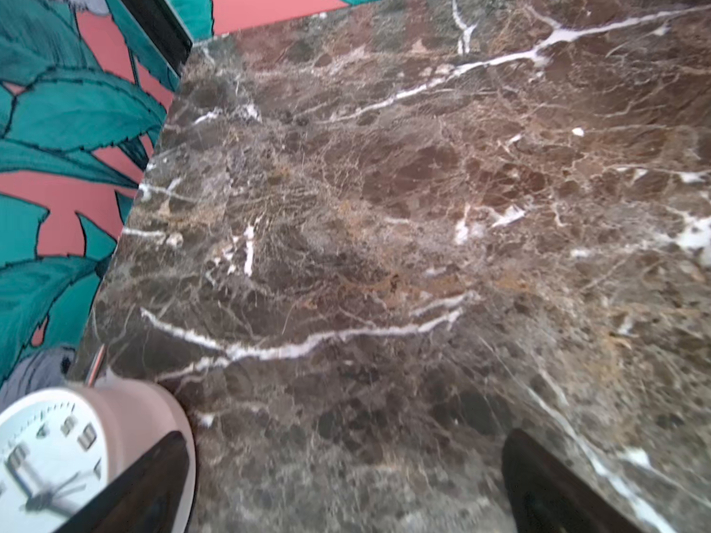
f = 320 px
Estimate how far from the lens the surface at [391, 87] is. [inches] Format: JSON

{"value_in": 10.4}

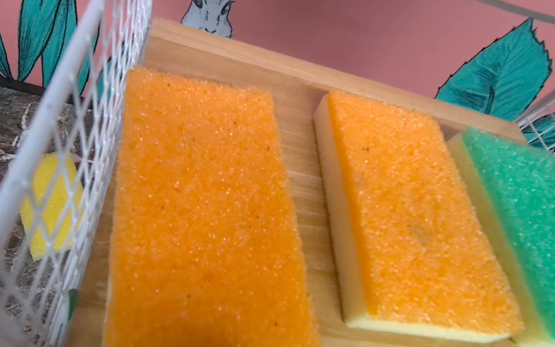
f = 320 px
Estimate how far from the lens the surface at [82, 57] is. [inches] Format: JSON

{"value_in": 2.6}

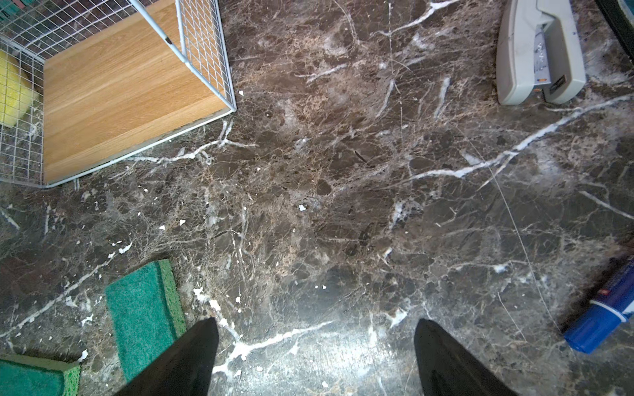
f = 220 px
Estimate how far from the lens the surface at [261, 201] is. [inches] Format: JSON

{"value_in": 10.0}

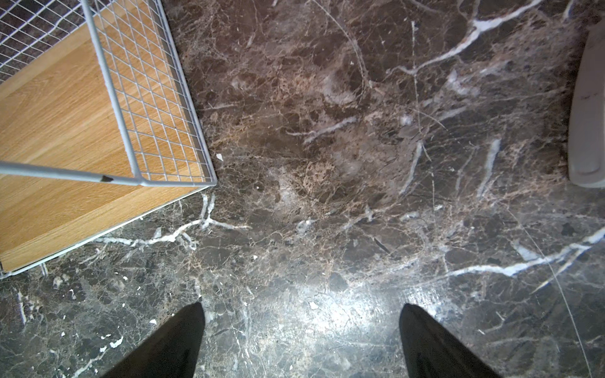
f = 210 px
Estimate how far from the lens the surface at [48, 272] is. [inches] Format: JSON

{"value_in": 10.2}

